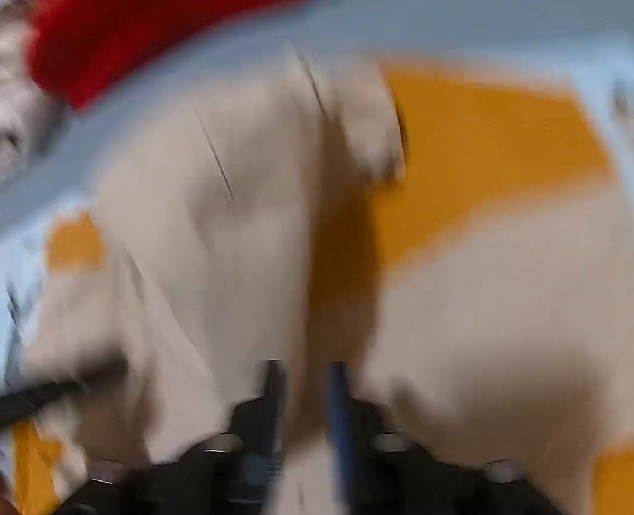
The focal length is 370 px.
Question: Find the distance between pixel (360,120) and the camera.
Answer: around 265 millimetres

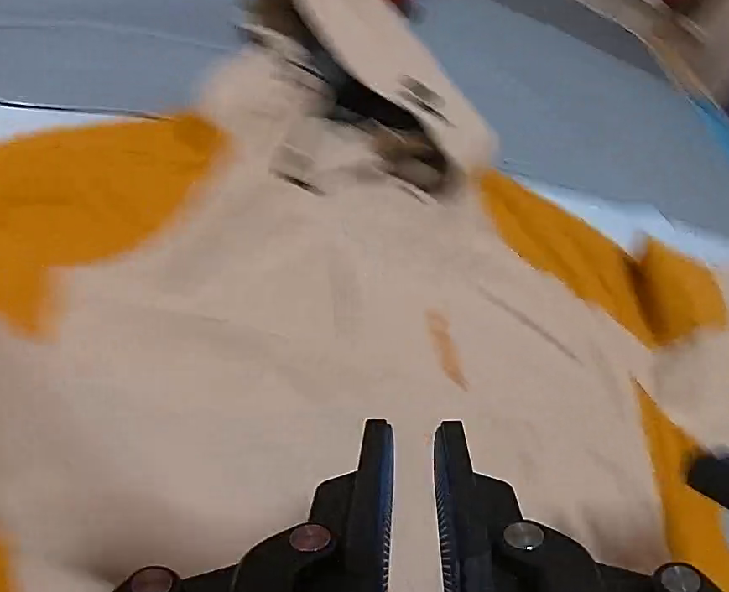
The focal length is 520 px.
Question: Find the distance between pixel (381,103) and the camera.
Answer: around 428 millimetres

